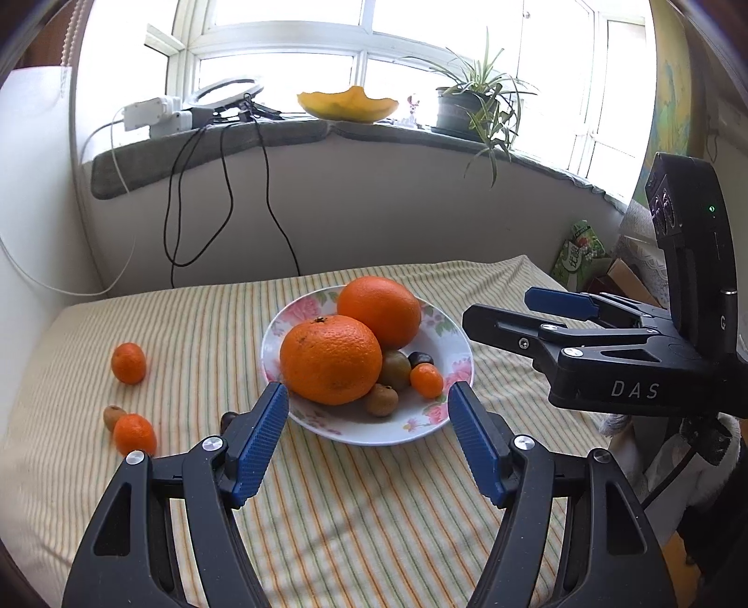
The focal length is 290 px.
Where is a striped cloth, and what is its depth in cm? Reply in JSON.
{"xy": [327, 515], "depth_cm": 14.8}
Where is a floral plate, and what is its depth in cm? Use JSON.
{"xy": [456, 349], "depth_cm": 24.7}
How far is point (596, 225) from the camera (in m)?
0.71
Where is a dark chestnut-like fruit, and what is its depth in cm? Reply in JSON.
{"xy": [421, 359], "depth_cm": 23.6}
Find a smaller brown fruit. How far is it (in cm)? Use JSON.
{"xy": [382, 400], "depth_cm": 19.9}
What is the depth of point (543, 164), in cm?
53.0
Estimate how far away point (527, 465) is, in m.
0.06
